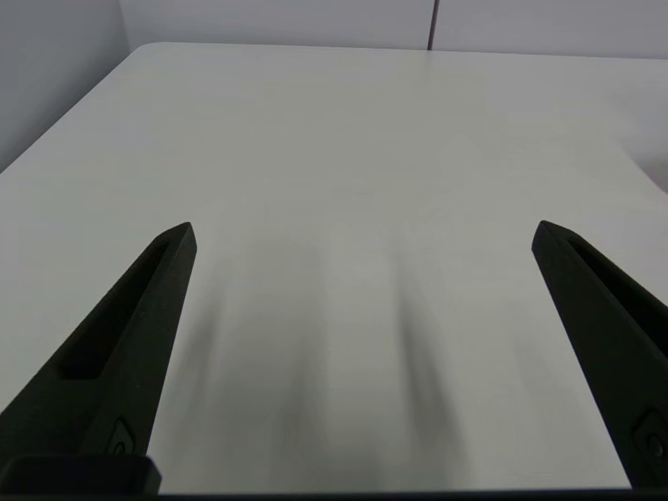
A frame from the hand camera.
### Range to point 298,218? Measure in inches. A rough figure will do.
12 in

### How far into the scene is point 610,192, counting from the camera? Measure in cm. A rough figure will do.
34 cm

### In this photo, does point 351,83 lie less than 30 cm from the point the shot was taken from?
No

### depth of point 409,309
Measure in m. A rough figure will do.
0.24 m

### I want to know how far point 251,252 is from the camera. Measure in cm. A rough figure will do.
27 cm

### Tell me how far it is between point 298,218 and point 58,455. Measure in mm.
250 mm

